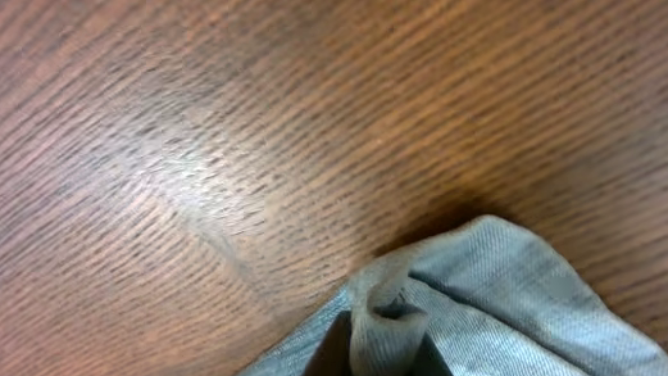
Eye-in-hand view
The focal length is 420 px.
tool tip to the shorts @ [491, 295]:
2.6cm
